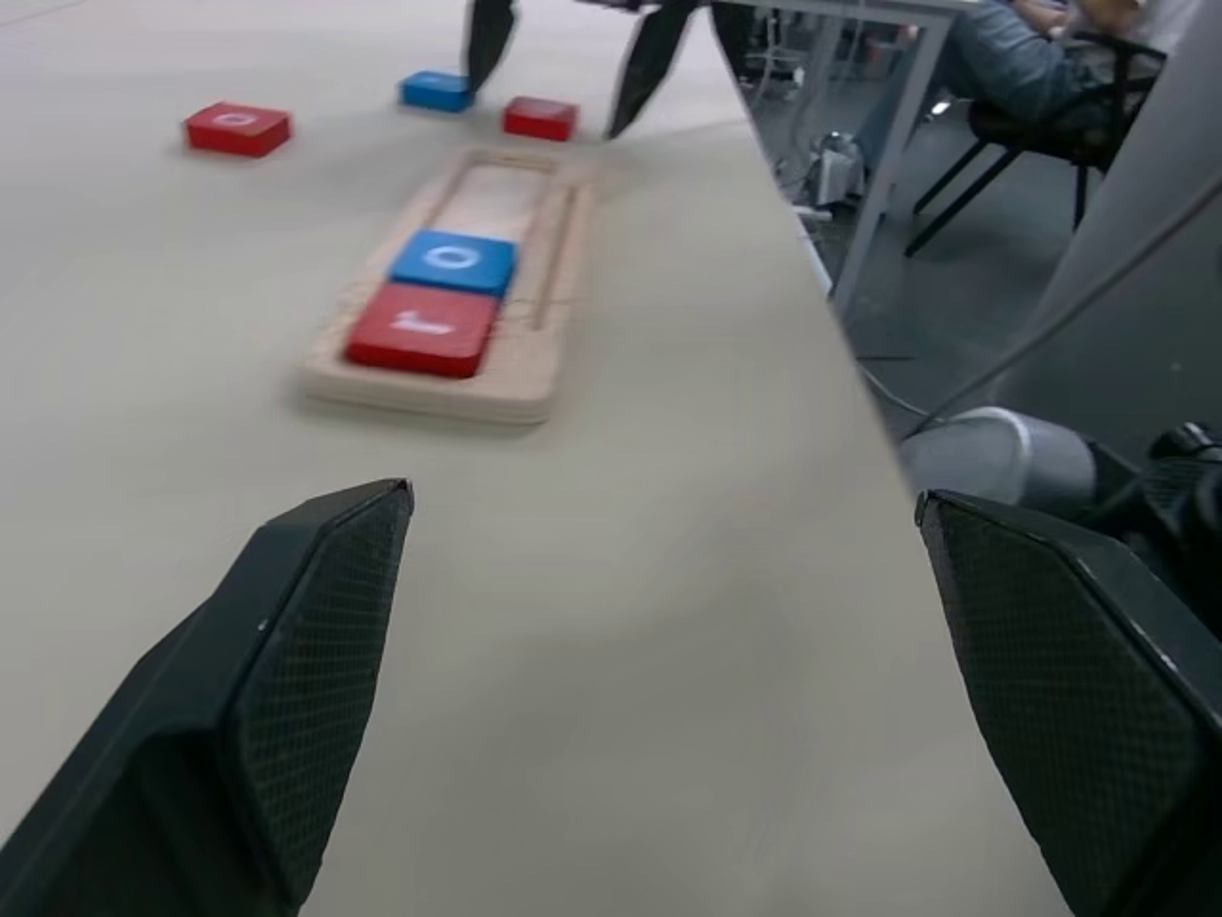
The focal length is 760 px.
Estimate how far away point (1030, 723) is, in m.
0.076
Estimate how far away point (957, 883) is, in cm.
9.3
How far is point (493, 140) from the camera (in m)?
0.320
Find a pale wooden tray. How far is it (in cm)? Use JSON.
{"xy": [527, 199], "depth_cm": 26.0}
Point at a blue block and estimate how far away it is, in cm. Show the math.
Location: (440, 258)
Edges: (400, 254), (512, 270)
Size in the image = √((512 - 400)² + (270 - 254)²) = 113 px
Actual size ≈ 3.1 cm
Depth = focal length · actual size / size in the image = 760 · 3.1 / 113 = 20.8 cm
